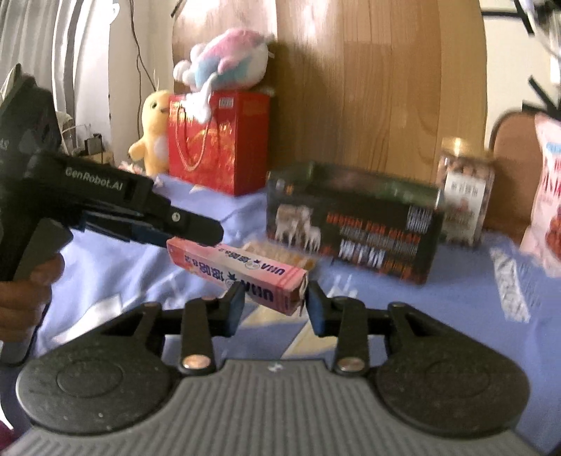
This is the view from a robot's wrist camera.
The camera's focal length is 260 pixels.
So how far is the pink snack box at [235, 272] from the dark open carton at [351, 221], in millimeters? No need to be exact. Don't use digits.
One hundred fifty-five millimetres
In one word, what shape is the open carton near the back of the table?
Rectangular
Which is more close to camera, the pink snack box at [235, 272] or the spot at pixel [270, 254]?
The pink snack box at [235, 272]
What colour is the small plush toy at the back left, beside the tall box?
Yellow-orange
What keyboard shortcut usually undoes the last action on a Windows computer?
Ctrl+Z
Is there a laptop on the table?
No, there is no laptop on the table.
